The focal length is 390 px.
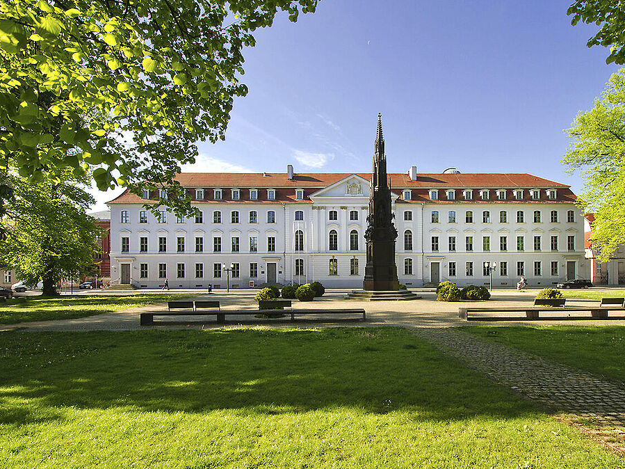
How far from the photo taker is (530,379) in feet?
20.1

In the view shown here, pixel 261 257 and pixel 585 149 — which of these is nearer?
pixel 585 149

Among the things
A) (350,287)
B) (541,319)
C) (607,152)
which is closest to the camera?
(541,319)

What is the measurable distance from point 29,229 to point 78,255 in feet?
15.0

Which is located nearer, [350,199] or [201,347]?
[201,347]

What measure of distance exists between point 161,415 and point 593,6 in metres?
9.75

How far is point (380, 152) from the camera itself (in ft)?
82.9

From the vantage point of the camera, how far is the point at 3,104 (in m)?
3.29

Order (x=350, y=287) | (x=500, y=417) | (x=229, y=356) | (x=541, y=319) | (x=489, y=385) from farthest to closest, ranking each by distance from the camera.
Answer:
(x=350, y=287) > (x=541, y=319) > (x=229, y=356) > (x=489, y=385) > (x=500, y=417)

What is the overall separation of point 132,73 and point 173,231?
4395cm

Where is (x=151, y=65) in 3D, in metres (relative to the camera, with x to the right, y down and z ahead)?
(-1.66, -1.76, 4.14)

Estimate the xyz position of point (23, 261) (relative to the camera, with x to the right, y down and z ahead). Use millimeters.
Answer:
(-19365, 1814, 27304)

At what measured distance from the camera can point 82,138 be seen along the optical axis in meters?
3.49

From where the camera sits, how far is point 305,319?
1375 centimetres

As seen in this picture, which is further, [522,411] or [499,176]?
[499,176]

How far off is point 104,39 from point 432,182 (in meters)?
47.4

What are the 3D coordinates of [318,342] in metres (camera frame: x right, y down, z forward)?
(0.18, 2.67, 9.50)

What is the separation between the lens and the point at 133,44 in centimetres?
535

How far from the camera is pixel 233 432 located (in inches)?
167

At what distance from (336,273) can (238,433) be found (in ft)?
134

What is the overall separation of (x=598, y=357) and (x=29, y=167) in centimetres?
980

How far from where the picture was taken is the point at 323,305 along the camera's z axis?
798 inches

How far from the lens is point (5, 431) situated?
4500 millimetres
